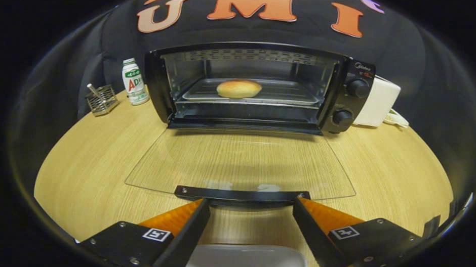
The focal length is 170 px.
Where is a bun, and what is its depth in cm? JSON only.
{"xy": [238, 88], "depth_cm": 24.5}
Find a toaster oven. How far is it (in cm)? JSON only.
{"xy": [315, 82], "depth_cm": 26.4}
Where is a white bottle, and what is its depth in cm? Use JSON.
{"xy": [132, 78], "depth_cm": 34.7}
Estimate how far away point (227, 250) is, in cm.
14.5
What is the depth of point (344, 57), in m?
0.174
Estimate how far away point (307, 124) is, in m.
0.278
